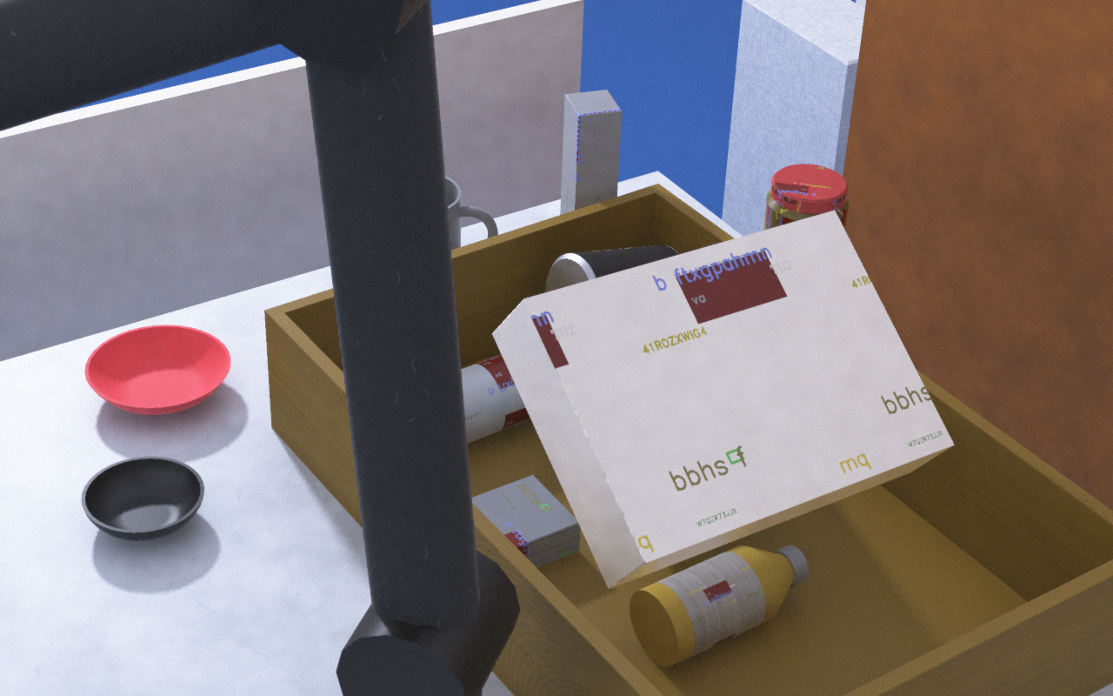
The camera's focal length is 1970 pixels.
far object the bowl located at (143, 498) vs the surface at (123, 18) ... bowl located at (143, 498)
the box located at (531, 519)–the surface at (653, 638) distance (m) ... 0.15
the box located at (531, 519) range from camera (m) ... 1.53
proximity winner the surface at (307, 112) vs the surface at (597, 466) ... surface at (597, 466)
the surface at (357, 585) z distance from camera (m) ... 1.51
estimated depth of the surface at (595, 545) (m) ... 1.38
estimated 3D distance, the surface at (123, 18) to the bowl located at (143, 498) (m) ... 0.65
